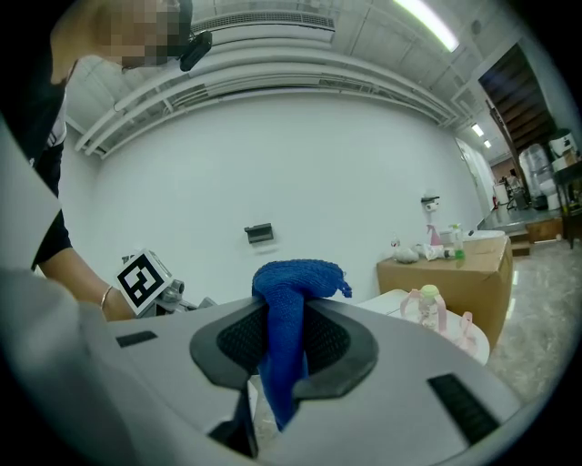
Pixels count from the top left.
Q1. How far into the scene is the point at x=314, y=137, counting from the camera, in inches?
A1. It's roughly 43.6 in from the lens.

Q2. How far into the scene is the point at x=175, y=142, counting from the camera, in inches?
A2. It's roughly 39.6 in from the lens.

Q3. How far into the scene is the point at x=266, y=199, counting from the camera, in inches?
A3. It's roughly 38.5 in from the lens.

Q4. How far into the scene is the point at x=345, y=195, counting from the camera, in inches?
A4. It's roughly 40.7 in from the lens.

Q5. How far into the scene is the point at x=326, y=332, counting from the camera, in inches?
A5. It's roughly 2.7 in from the lens.

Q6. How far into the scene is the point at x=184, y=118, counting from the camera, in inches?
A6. It's roughly 41.3 in from the lens.

